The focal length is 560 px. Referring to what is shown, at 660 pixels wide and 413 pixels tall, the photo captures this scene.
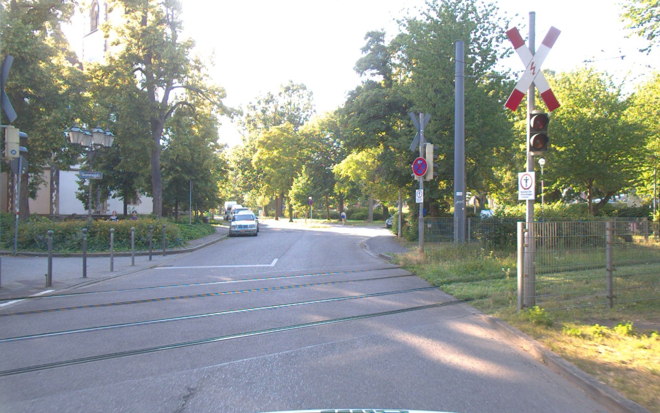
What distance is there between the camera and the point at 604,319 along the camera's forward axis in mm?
7422

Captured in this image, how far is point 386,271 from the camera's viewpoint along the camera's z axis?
13723 mm

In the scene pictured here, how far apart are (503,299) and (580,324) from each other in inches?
99.7

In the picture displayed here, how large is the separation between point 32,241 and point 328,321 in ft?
52.3

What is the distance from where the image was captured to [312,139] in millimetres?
75486

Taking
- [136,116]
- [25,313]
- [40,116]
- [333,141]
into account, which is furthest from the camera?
[333,141]

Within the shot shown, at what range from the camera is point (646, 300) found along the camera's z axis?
820 centimetres

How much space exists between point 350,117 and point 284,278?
17.1m

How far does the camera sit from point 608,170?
1138 inches

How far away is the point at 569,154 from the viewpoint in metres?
25.9

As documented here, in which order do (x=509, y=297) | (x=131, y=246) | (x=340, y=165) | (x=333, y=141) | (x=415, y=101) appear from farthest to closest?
(x=333, y=141)
(x=340, y=165)
(x=415, y=101)
(x=131, y=246)
(x=509, y=297)

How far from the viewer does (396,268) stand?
575 inches

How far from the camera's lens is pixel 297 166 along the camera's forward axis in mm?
76223

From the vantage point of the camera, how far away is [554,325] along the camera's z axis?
22.5 feet

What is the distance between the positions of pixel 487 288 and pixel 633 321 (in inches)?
131

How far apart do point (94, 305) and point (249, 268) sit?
5.79 m

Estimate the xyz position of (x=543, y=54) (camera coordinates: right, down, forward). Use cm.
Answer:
(314, -214, 838)

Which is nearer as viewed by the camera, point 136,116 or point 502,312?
point 502,312

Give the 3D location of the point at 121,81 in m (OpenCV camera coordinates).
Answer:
(-11.04, -5.98, 28.61)

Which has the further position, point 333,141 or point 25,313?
point 333,141

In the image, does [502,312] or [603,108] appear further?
[603,108]

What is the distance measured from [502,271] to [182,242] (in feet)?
44.4

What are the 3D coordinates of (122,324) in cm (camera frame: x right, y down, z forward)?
(-282, 153, 736)
